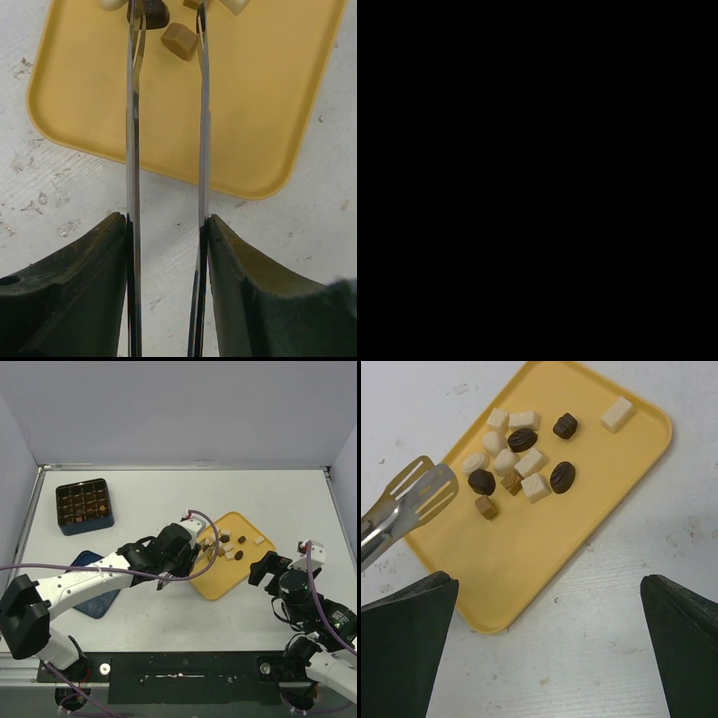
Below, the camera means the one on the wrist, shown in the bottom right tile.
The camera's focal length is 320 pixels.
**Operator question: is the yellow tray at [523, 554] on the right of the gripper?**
no

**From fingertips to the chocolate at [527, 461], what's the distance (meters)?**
0.247 m

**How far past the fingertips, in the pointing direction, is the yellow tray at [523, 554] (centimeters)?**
13.7 cm

